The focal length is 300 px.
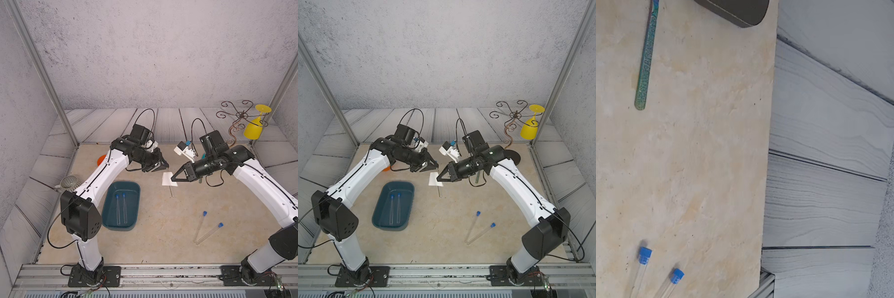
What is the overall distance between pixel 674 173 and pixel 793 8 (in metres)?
0.44

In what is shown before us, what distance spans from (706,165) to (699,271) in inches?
6.95

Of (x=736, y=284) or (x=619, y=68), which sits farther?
(x=736, y=284)

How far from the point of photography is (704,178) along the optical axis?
1.614ft

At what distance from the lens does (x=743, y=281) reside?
2.114 ft

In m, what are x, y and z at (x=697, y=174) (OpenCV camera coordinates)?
(-0.077, 0.039, 0.476)

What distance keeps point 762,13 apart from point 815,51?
0.579 feet

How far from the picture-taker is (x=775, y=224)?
2.548 feet

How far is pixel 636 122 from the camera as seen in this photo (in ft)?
1.18

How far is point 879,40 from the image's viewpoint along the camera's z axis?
0.65 metres

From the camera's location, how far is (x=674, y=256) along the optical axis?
17.41 inches

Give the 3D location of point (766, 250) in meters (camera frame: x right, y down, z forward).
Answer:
(0.053, 0.251, 0.796)

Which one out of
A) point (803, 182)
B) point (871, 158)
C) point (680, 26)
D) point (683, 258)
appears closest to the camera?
point (680, 26)

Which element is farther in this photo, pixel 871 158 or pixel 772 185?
pixel 772 185

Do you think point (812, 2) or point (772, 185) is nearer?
point (812, 2)

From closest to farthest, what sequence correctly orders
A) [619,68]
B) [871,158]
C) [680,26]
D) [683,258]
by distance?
[619,68] < [680,26] < [683,258] < [871,158]

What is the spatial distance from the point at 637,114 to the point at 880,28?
48.1 cm

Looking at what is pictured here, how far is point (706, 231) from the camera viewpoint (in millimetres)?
512

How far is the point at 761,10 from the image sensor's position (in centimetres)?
55.6

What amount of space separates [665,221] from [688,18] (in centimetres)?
26.4

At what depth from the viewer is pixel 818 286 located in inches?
29.28

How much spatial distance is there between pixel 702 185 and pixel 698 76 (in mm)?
158

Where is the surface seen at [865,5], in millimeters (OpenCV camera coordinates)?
(199, -230, 657)
